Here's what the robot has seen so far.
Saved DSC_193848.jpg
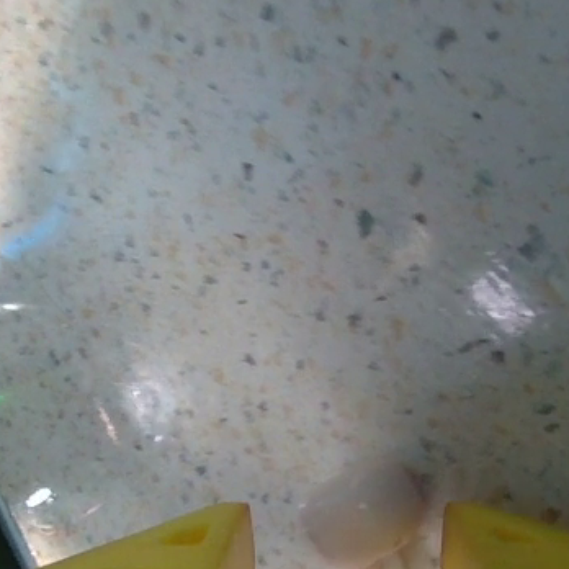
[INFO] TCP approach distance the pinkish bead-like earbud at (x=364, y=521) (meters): 0.007
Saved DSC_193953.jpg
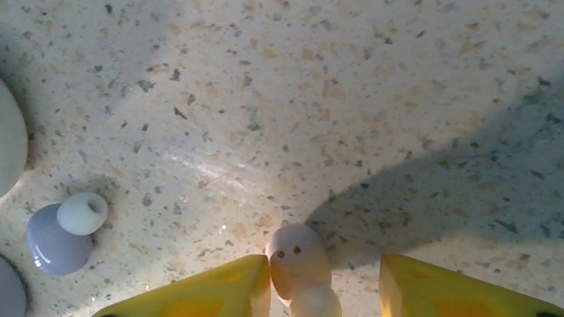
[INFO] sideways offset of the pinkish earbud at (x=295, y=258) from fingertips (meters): left 0.007
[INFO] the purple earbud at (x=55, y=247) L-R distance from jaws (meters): left 0.076
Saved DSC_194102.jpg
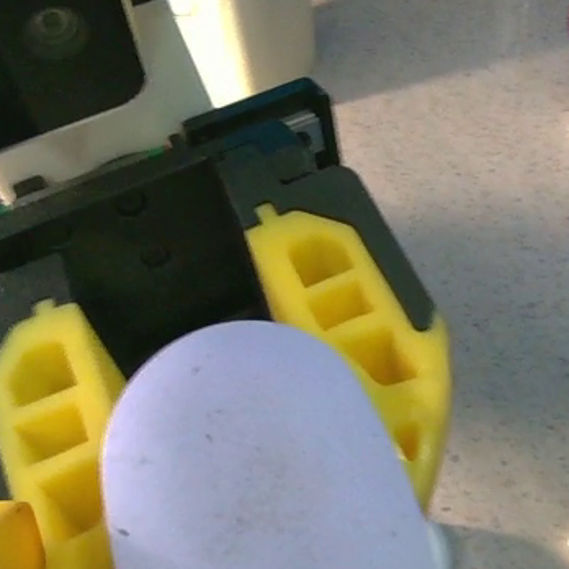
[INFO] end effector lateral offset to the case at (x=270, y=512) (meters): left 0.010
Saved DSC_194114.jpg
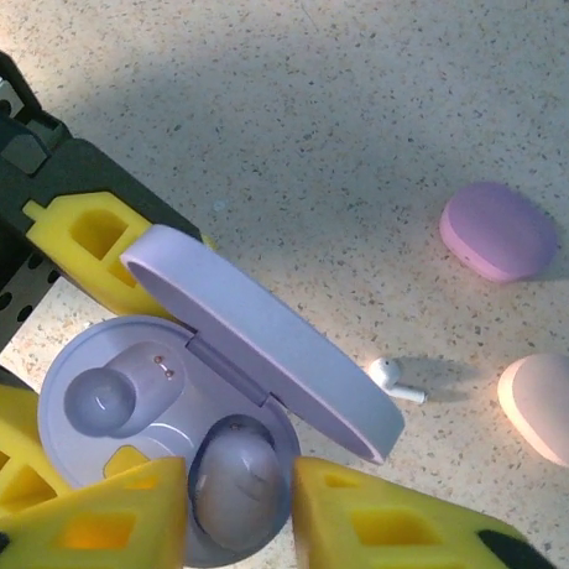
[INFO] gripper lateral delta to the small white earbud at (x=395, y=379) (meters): right 0.085
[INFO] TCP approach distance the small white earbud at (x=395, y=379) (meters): 0.145
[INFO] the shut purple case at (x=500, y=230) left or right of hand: right
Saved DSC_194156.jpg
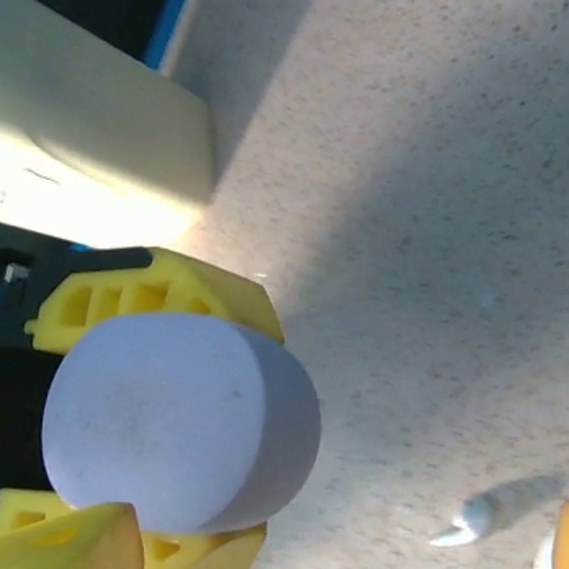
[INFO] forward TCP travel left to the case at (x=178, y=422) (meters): 0.025
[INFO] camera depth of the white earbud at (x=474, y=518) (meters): 0.278
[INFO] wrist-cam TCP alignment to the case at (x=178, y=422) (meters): left 0.030, then up 0.001
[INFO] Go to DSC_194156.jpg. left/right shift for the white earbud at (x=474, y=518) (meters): right 0.058
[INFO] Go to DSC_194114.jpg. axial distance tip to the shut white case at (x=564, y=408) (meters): 0.115
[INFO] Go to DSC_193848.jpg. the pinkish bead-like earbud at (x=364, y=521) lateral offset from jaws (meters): right 0.003
